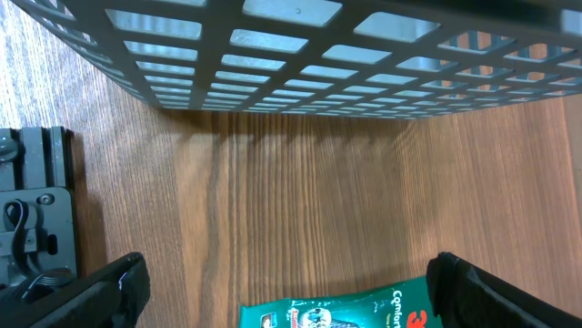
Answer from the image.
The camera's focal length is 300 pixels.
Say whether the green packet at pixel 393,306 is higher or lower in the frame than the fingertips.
Lower
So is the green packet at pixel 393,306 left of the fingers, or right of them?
Right
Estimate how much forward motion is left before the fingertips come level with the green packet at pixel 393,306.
16.6 cm
